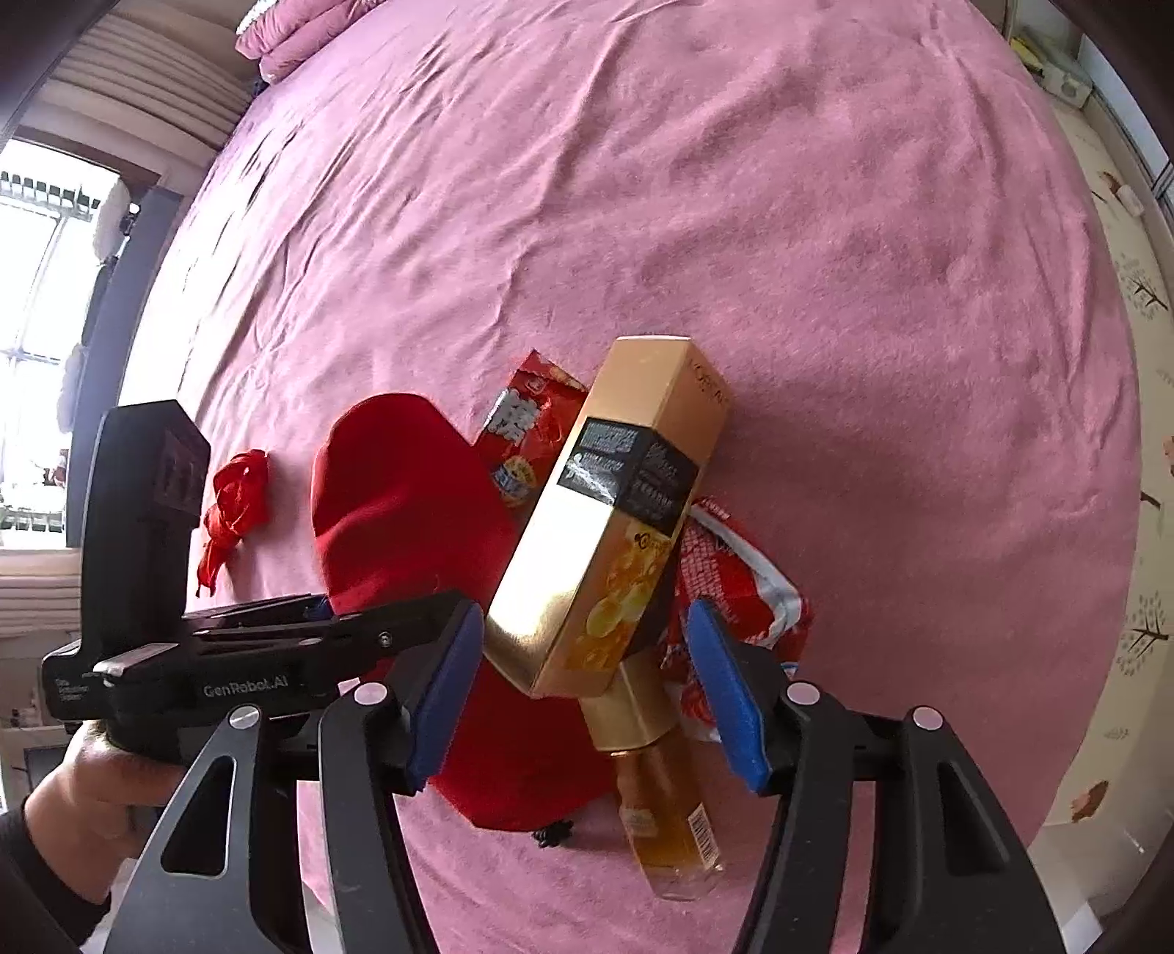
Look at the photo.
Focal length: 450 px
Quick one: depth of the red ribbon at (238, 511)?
276mm
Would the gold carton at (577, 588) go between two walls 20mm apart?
no
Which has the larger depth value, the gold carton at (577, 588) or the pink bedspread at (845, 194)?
the pink bedspread
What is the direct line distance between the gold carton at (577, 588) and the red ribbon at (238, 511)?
304mm
